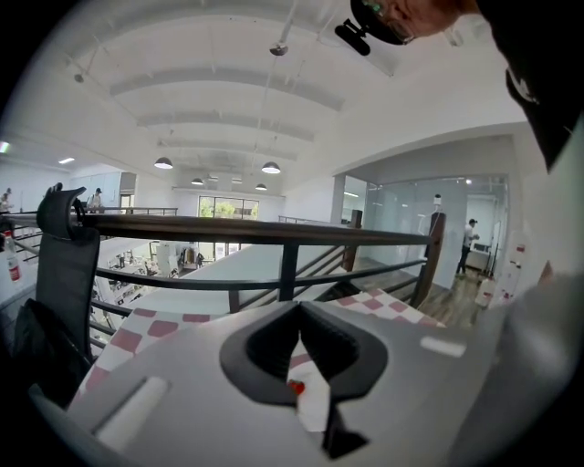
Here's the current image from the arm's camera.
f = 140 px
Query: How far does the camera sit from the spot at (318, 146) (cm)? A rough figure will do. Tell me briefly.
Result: The spot at (318, 146) lies at roughly 344 centimetres from the camera.
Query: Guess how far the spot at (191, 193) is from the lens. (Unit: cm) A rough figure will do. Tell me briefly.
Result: The distance between the lens and the spot at (191, 193) is 455 centimetres.
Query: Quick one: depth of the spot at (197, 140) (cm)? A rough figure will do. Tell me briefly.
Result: The distance between the lens and the spot at (197, 140) is 339 centimetres.
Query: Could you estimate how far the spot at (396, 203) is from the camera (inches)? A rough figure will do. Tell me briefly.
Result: In camera coordinates, the spot at (396, 203) has a depth of 130 inches.
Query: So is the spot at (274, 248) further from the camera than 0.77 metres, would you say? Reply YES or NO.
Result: YES
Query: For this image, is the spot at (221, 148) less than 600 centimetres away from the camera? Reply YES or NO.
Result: YES
